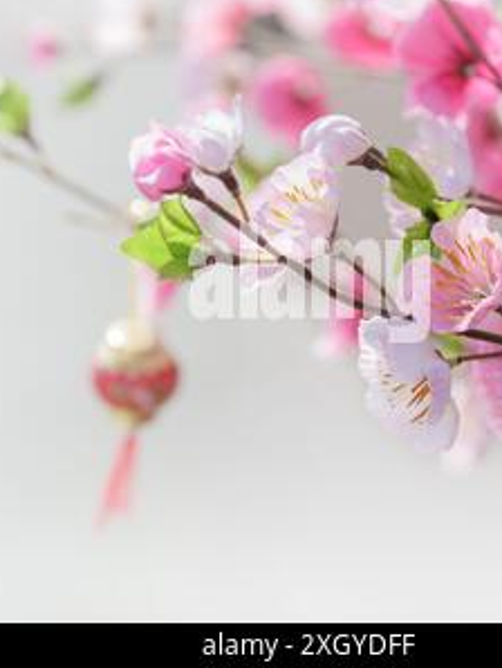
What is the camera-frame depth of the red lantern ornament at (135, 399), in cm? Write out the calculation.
Edge pixels: (168, 348), (99, 514)
Real span across the line of sight ~ 8.0 cm
Span in the image = sqrt((168 - 99)**2 + (514 - 348)**2) = 180 px
Focal length ~ 3500 px
Depth = focal length * real span / span in the image = 3500 * 8.0 / 180 = 155.6 cm
